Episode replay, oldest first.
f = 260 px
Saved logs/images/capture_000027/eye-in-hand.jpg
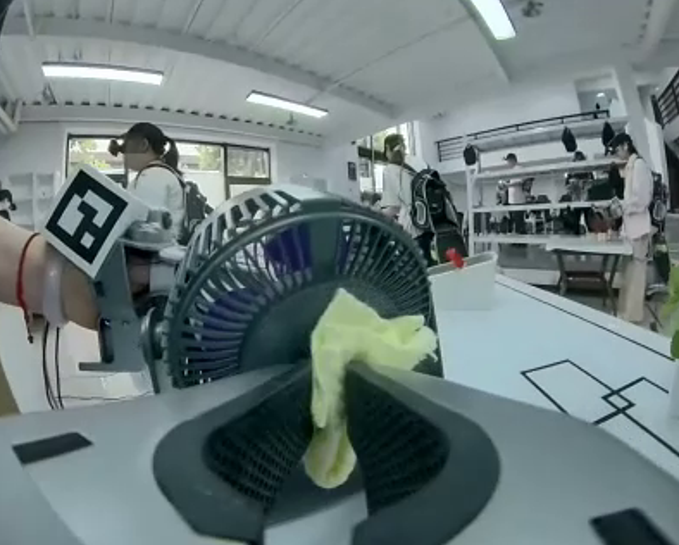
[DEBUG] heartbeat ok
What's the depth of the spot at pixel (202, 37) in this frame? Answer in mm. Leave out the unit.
1709
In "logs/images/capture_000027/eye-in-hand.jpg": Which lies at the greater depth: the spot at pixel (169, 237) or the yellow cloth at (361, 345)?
spot at pixel (169, 237)
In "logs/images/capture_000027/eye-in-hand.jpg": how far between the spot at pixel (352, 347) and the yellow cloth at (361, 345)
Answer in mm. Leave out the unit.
4
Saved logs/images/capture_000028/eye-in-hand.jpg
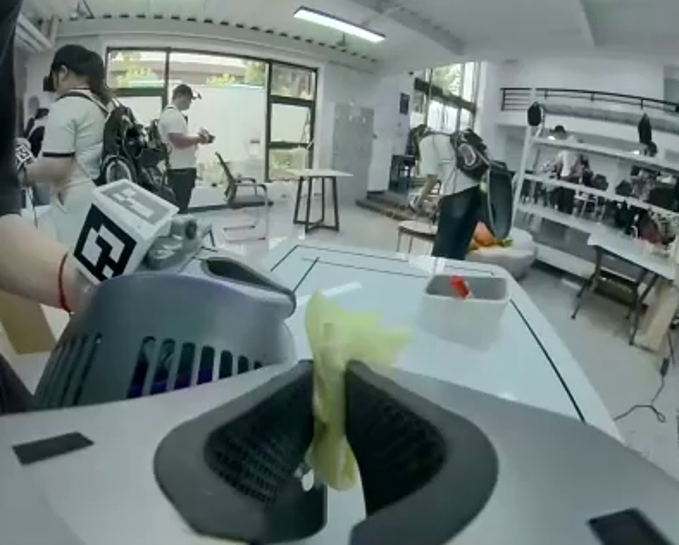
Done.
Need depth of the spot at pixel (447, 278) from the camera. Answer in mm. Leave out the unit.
433
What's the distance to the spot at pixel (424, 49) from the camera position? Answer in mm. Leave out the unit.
3068
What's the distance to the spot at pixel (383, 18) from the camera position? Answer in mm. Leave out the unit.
2241
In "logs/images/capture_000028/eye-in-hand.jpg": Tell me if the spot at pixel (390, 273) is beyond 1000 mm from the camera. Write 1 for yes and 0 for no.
0
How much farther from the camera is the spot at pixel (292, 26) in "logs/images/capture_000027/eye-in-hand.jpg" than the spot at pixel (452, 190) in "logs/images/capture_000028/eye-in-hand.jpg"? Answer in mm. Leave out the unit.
254
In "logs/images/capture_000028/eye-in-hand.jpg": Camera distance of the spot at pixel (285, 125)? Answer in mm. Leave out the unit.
4165
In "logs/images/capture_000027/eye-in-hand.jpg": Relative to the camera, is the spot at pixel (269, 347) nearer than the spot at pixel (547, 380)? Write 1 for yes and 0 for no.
1
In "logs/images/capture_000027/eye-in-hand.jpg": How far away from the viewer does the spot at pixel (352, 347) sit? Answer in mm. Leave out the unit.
109
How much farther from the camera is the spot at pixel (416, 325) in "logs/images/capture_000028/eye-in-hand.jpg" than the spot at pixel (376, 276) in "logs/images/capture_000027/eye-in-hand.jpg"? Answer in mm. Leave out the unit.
293
